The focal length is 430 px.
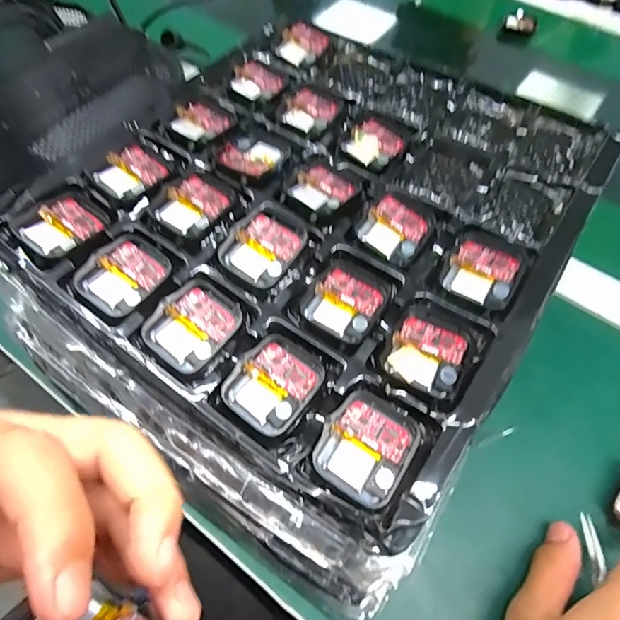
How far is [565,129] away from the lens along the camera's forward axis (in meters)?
0.285

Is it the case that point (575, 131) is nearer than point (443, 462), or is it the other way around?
point (443, 462)

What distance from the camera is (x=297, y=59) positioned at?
329 millimetres

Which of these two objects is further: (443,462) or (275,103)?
(275,103)

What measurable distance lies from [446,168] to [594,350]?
182 millimetres

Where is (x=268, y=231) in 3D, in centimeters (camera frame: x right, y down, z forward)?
(-2.3, -4.3, 23.9)

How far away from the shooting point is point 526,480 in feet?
0.926

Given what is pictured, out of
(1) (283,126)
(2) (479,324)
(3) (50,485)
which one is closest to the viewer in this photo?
(3) (50,485)

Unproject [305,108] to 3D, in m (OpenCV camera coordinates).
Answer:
(-0.003, -0.140, 0.301)

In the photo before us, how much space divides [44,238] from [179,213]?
0.236ft

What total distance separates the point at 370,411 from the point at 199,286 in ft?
0.345

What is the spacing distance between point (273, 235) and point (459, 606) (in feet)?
0.776

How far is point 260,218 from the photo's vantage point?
0.790ft

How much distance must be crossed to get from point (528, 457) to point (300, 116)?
0.275m

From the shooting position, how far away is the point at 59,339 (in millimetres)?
246

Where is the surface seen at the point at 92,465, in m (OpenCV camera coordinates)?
(-0.071, 0.051, 0.140)

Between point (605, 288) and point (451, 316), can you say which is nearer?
point (451, 316)

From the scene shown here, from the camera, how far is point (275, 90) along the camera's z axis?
0.307 meters

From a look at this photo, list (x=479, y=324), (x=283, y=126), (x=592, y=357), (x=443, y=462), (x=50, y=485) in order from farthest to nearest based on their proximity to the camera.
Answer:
(x=592, y=357)
(x=283, y=126)
(x=479, y=324)
(x=443, y=462)
(x=50, y=485)

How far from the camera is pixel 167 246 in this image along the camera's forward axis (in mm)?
237

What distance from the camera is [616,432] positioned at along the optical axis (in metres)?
0.298

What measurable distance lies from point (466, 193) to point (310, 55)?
16.5cm

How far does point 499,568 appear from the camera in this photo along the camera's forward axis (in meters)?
0.259
